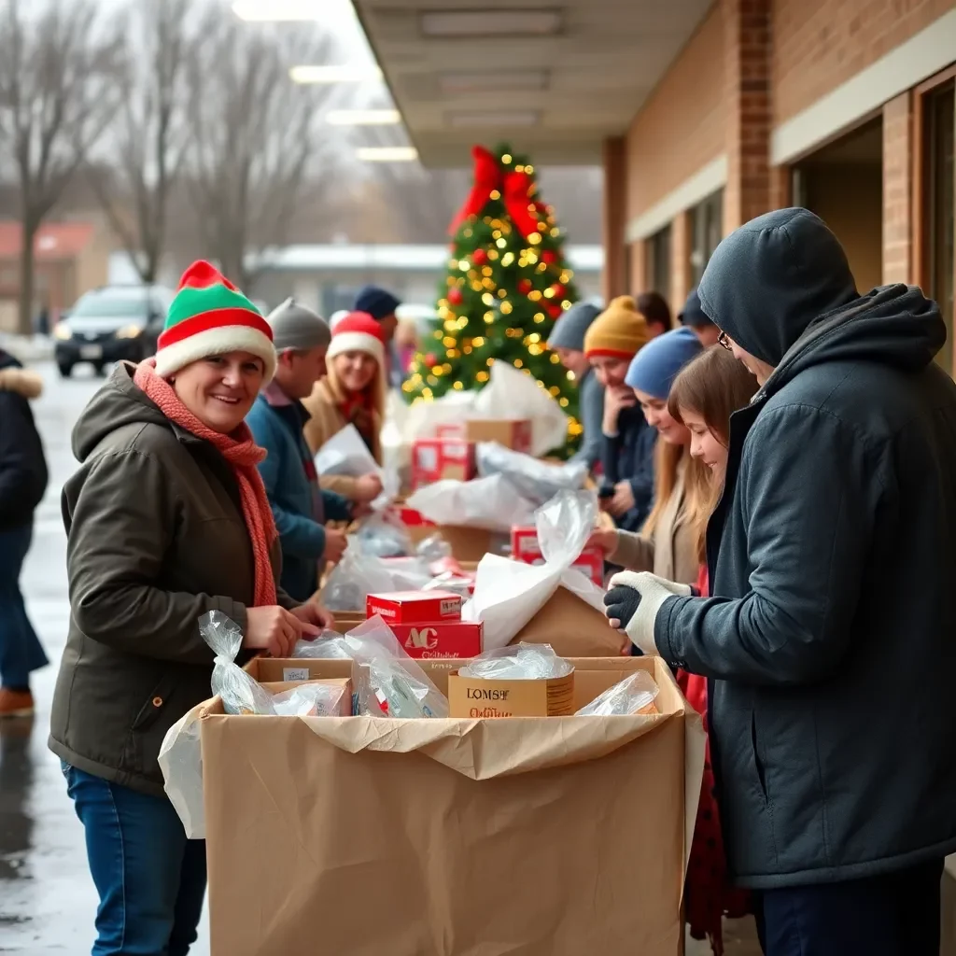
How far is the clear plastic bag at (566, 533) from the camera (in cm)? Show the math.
Endpoints: (568, 490), (568, 566)
Actual span ~ 18.2 cm
Span in pixels = 566 - 490 = 76 px
Focal length ~ 1380 px
Depth = focal length * actual span / span in pixels = 1380 * 18.2 / 76 = 330.5 cm
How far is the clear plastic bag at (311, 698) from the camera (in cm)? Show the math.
Endpoints: (272, 699), (350, 698)
Actual span ~ 13.0 cm
Span in pixels = sqrt((350 - 272)**2 + (699 - 698)**2) = 78 px
Depth = focal length * actual span / span in pixels = 1380 * 13.0 / 78 = 230.0 cm
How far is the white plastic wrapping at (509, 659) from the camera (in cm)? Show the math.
Endpoints: (458, 670), (573, 670)
Actual span ~ 20.6 cm
Span in pixels = 573 - 458 = 115 px
Depth = focal length * actual span / span in pixels = 1380 * 20.6 / 115 = 247.2 cm
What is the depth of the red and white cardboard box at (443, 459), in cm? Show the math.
Endpoints: (411, 462), (475, 462)
Actual span ~ 25.5 cm
Span in pixels = 475 - 411 = 64 px
Depth = focal length * actual span / span in pixels = 1380 * 25.5 / 64 = 549.8 cm
